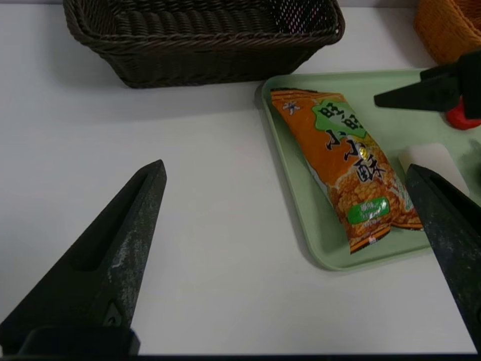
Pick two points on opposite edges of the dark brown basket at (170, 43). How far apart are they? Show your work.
Physical size ≈ 25.8 cm
Opposite edges: (82, 43), (330, 43)
Size in pixels = 330 - 82 = 248 px
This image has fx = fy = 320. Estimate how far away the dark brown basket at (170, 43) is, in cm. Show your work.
Distance from the camera = focal length × physical size / size in pixels = 320 × 25.8 / 248 = 33.3 cm
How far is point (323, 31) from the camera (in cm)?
36.2
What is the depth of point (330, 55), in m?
0.497
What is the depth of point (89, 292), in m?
0.069
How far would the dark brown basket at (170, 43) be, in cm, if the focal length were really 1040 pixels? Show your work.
Distance from the camera = focal length × physical size / size in pixels = 1040 × 25.8 / 248 = 108.2 cm
